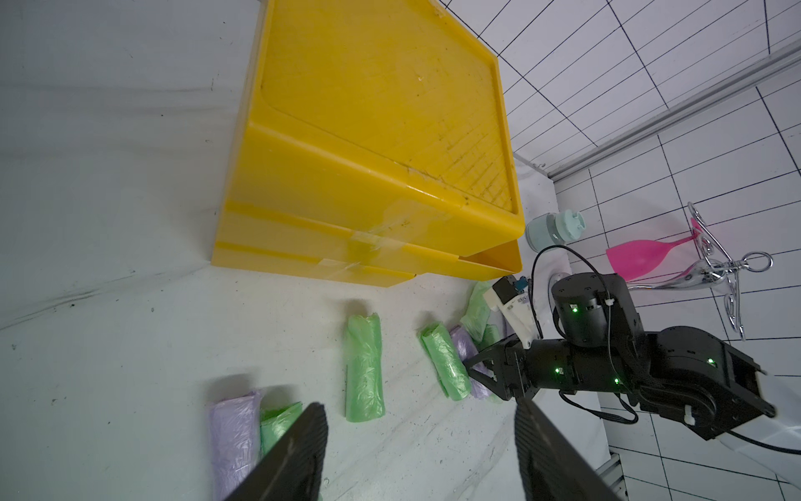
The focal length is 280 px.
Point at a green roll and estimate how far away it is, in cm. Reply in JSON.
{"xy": [363, 332], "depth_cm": 31.6}
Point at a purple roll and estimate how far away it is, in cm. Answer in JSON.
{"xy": [460, 336], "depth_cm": 42.4}
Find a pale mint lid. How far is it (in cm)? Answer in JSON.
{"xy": [571, 226], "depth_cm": 61.8}
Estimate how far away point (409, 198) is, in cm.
16.6
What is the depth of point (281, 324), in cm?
30.4
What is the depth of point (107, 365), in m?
0.22
